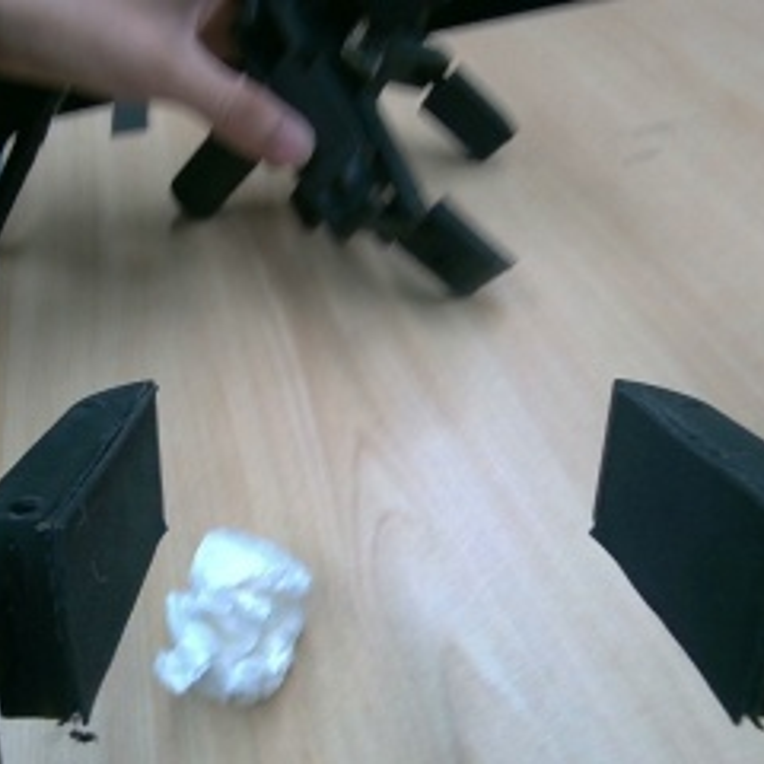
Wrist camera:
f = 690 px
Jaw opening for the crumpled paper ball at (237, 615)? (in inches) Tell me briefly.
To grasp the crumpled paper ball at (237, 615), the gripper must open about 1.4in.
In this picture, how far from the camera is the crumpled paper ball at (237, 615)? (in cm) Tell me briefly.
The camera sees the crumpled paper ball at (237, 615) at a depth of 16.9cm.
